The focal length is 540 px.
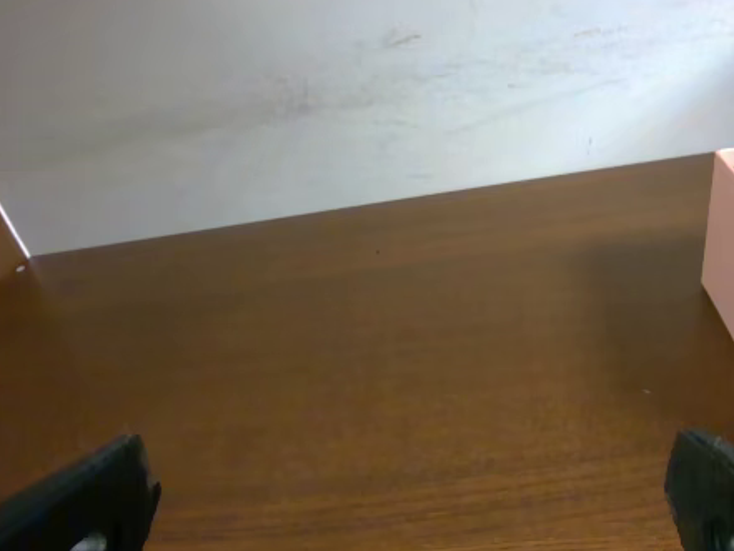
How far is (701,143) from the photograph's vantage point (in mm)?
552

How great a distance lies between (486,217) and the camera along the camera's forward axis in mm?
539

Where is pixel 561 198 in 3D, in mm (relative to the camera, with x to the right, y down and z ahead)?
(201, -79, 539)

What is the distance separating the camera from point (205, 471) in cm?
33.7

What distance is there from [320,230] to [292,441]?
298 millimetres

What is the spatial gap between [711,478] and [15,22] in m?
0.710

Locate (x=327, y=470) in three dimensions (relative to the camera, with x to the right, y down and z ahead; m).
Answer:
(-0.022, 0.112, 0.315)

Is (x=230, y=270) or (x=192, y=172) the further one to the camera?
(x=192, y=172)

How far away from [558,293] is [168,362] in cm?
31.2

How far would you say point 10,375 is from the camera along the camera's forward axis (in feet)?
1.589

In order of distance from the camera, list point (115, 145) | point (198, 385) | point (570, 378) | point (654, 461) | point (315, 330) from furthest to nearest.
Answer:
point (115, 145), point (315, 330), point (198, 385), point (570, 378), point (654, 461)

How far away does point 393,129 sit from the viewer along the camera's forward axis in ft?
1.922

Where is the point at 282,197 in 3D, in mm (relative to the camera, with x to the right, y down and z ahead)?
(-97, -92, 642)

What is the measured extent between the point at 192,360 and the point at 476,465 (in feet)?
0.818

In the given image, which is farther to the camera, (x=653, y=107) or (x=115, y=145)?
(x=115, y=145)

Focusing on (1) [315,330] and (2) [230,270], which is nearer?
(1) [315,330]

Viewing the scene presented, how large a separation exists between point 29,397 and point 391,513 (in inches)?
12.90

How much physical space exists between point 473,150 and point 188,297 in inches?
13.06

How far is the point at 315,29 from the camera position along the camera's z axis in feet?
1.787

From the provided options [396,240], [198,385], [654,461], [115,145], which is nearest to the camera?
[654,461]

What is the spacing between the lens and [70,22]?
57.2 cm

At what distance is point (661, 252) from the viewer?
1.378ft

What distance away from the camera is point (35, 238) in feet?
2.325
